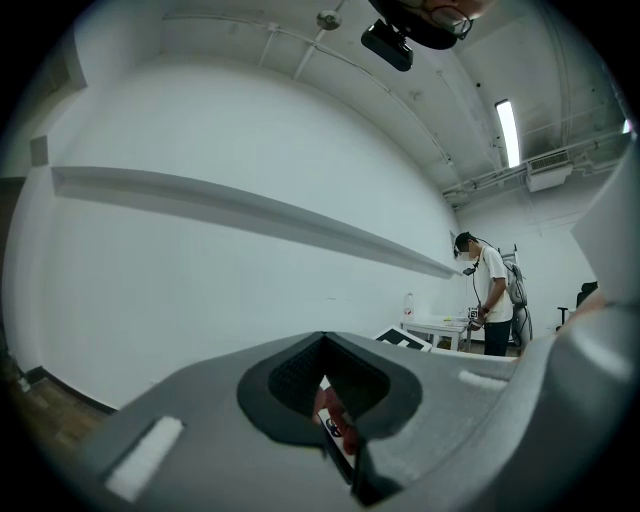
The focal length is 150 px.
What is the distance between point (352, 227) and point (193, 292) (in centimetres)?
100.7

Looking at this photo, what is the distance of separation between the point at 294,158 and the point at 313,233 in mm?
507

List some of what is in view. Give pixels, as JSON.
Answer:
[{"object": "person", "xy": [491, 300]}]

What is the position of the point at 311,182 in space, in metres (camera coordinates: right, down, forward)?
(-0.068, -0.464, 0.889)

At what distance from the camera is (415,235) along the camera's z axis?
56.70 inches

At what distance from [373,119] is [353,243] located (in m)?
1.656

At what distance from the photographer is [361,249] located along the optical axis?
3.846 ft

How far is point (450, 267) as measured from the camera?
6.444 ft

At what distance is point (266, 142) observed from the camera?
0.772 metres

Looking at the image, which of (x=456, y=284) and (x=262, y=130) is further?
(x=456, y=284)

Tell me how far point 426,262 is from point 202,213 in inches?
88.63

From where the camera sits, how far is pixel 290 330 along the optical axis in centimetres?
81.0

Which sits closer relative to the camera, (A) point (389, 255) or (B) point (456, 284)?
(A) point (389, 255)

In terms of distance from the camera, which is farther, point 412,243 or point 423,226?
point 423,226

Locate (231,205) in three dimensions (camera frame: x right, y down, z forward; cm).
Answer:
(-51.6, -28.9, 75.9)

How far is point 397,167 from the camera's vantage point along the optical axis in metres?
1.532

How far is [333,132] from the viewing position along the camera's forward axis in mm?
1082

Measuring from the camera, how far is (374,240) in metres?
1.184
